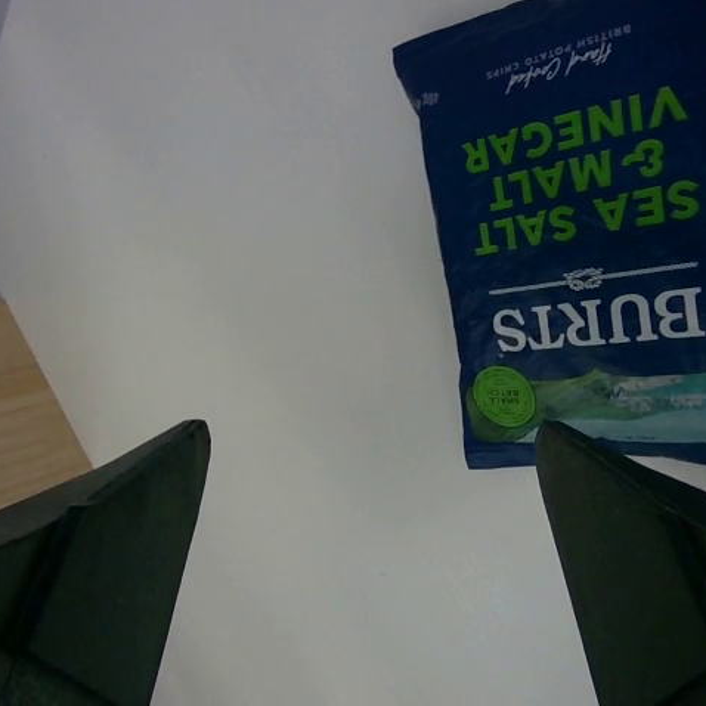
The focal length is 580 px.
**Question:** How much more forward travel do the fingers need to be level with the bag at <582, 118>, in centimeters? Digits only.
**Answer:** 12.3

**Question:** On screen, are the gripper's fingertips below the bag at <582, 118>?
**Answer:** yes

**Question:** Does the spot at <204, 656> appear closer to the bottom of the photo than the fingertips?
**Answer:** yes

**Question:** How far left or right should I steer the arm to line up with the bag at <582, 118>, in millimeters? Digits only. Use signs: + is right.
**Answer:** +79

